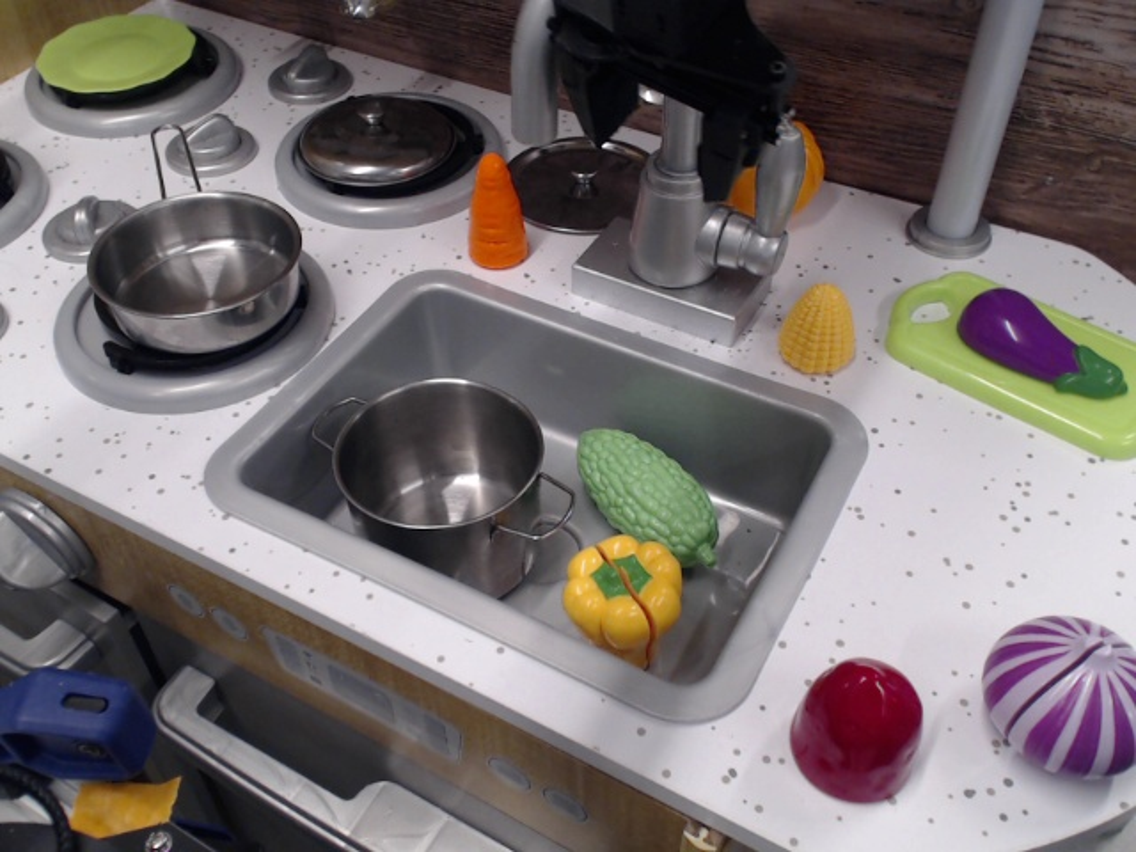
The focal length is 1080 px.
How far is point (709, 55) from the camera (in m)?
0.354
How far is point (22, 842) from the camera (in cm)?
25.6
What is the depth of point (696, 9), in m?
0.352
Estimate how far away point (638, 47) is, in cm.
36.0
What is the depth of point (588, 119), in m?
0.418
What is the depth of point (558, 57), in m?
0.395
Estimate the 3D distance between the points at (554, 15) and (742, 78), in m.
0.087
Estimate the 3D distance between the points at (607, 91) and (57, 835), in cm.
30.8
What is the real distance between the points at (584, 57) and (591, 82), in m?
0.014
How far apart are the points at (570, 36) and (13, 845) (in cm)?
30.3
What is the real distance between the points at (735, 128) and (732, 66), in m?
0.021
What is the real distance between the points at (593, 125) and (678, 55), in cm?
7.0
